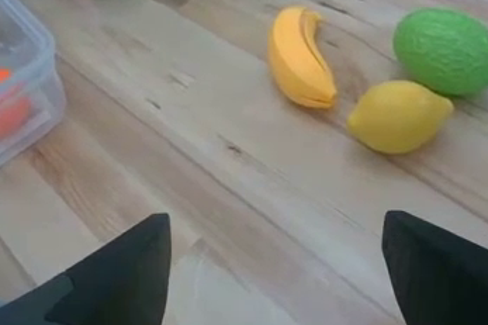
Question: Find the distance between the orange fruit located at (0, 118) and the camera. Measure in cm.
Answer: The camera is 29.4 cm from the orange fruit located at (0, 118).

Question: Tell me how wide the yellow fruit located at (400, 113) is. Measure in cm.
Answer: Just about 4.5 cm.

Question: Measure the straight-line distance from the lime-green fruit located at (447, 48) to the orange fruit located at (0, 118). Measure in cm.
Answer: Close to 28.6 cm.

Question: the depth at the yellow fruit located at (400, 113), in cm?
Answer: I'd estimate 26.1 cm.

